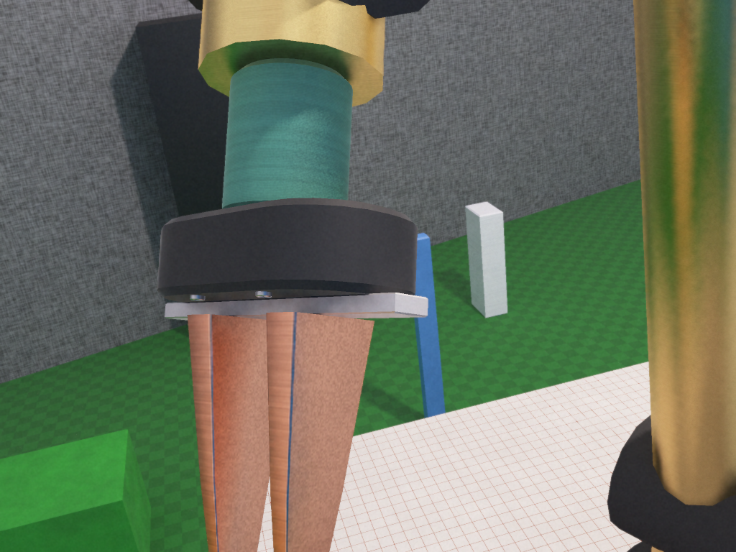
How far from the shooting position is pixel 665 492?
0.453 metres

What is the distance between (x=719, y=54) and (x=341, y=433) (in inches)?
8.91

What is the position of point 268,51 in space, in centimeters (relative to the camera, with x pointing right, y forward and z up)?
(-3.3, 23.9, 7.3)

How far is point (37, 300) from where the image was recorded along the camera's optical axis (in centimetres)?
250.7

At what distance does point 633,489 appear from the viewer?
0.467m

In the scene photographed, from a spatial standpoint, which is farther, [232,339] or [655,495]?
[655,495]

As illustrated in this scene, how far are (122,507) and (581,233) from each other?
2300 millimetres

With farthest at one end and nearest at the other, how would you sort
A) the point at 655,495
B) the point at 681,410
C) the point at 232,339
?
the point at 655,495
the point at 681,410
the point at 232,339

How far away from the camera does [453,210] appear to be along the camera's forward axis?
10.669ft

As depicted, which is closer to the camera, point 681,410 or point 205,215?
point 205,215

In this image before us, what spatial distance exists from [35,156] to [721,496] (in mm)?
2388

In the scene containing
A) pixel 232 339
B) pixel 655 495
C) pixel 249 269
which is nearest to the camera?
pixel 249 269

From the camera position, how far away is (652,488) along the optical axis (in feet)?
1.504

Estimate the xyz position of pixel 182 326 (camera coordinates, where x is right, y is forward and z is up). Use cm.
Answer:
(-70.6, 278.3, -19.3)

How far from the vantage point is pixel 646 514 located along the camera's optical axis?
46.2 cm

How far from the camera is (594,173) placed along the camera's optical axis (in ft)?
11.815

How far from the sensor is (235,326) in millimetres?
255

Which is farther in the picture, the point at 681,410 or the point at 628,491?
the point at 628,491

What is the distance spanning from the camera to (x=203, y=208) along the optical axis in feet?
7.868

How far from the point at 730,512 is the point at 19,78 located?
239.2 centimetres

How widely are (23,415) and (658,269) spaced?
2.347 meters

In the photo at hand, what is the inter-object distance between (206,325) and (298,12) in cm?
10.7

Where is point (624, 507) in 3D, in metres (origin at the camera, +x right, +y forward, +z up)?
(0.166, 0.473, -0.150)
